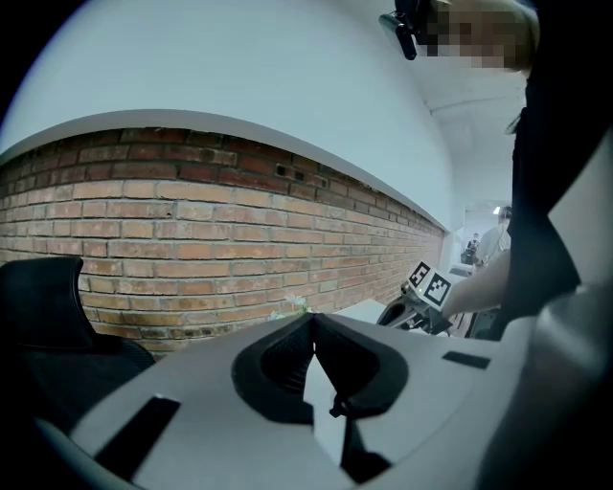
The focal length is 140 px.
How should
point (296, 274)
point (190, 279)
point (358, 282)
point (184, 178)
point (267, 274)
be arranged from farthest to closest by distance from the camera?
point (358, 282) > point (296, 274) > point (267, 274) > point (190, 279) > point (184, 178)

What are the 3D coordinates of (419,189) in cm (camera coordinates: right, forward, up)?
(79.8, 84.9, 39.9)

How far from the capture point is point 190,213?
356 millimetres

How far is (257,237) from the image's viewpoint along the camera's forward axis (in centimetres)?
47.8

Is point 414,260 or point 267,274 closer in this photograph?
point 267,274

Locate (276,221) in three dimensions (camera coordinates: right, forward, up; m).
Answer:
(-0.112, 0.506, 0.082)

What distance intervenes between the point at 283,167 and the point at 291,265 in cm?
37.1

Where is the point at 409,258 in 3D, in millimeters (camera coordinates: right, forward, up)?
(975, 1217, -139)

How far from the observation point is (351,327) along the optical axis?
0.086m

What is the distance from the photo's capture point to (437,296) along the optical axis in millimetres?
213

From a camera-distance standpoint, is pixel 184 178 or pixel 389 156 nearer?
pixel 184 178

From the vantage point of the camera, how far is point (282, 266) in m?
0.542

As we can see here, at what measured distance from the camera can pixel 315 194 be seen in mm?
575

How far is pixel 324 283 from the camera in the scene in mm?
670

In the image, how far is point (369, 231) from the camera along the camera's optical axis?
0.797m

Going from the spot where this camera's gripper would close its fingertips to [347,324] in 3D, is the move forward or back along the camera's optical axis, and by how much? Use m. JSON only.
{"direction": "back", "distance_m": 0.020}

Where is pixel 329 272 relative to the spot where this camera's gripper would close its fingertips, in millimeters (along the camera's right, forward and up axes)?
(94, 566, -80)

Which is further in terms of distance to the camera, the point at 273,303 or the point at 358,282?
the point at 358,282

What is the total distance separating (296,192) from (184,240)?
1.357 feet

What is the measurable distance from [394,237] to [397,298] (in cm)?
79.9

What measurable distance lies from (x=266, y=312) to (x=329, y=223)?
458 mm

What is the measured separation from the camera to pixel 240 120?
268 mm

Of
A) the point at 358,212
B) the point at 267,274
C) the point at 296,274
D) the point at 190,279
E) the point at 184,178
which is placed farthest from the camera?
the point at 358,212

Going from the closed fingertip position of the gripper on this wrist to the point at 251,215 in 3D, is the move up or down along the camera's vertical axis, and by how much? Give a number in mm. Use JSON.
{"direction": "up", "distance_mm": 149}

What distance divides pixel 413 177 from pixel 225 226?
3.559 feet

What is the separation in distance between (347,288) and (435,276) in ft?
1.908

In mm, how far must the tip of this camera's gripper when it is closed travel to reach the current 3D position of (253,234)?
416
